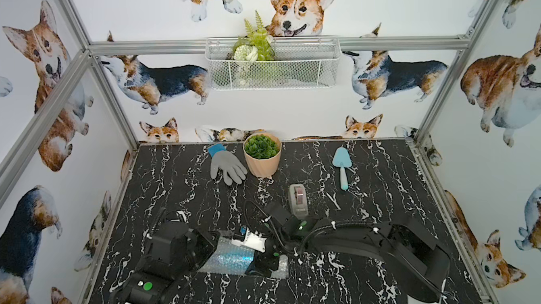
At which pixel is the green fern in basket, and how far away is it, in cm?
(256, 44), 83.8 cm
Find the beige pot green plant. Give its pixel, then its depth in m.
(262, 152), 1.047 m
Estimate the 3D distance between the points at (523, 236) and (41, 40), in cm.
134.8
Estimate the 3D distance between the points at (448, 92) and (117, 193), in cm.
127.0
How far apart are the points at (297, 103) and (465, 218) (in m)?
0.710
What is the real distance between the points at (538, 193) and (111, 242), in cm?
120.7
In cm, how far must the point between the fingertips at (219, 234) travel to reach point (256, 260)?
11.6
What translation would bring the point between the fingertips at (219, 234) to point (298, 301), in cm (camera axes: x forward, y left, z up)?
5.9, -21.2, -20.2
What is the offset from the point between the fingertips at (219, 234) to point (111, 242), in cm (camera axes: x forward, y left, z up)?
18.1, 37.3, -6.6
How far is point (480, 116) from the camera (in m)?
0.940
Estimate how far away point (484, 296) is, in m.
0.870
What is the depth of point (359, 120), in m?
1.224
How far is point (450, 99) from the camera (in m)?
1.092
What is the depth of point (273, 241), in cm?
76.9
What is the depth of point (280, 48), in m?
0.936
